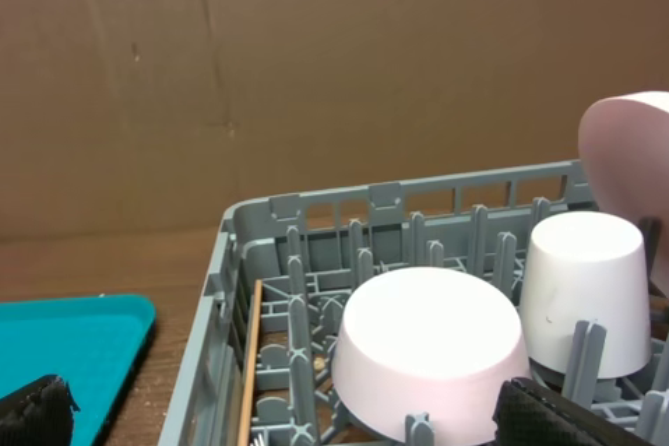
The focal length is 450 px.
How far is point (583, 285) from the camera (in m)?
0.26
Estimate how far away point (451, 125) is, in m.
0.57
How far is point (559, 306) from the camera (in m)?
0.27
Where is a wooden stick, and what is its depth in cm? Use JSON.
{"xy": [250, 362], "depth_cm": 35.3}
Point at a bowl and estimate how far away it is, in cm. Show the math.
Location: (428, 350)
Edges: (337, 341), (528, 372)
Size in pixels = √((528 - 337)² + (372 - 341)²) = 193 px
Physical size ≈ 10.4 cm
Depth = focal length × physical size / size in pixels = 450 × 10.4 / 193 = 24.2 cm
